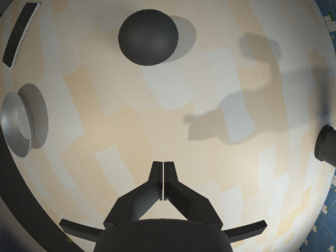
- Please report the distance between the lens and the spot at pixel 290,136.
- about 19.9 cm
- depth from camera for the ball at 148,37
- about 11.0 cm
- Say the depth of the bowl at 17,124.
- about 18.6 cm
- Need depth of the spot at pixel 157,109 from the camera.
- about 18.8 cm
- How much distance lies between the spot at pixel 290,136 and the ball at 148,37, point to point?
- about 27.9 cm
